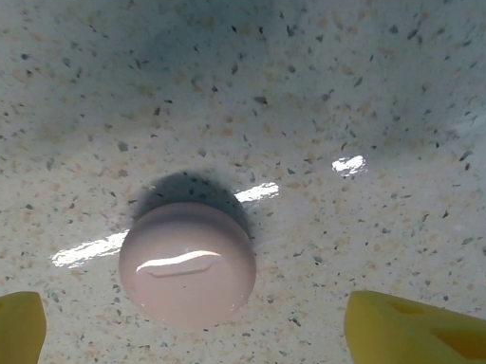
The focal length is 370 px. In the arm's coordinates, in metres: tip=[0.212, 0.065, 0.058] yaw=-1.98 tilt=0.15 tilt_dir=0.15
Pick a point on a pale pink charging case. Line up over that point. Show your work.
Pale pink charging case: at (188, 267)
Going straight down, the gripper lands at: (200, 246)
Error right in the picture: about -0.004 m
Error up in the picture: about -0.007 m
Picture right, in the arm's axes = (cos(yaw), sin(yaw)) = (cos(-1.98), sin(-1.98)) = (-0.398, -0.917)
Picture up, in the arm's axes = (-sin(yaw), cos(yaw)) = (0.917, -0.398)
Move = error right * picture right + error up * picture up = -0.004 * (-0.398, -0.917) + (-0.007) * (0.917, -0.398) = (-0.005, 0.006) m
Target = tip + move = (0.212, 0.065) + (-0.005, 0.006) = (0.207, 0.071) m
Distance to move = sqrt((-0.005)^2 + 0.006^2) = 0.008 m
Already lined up (within 0.02 m)? 0.008 < 0.02, so yes
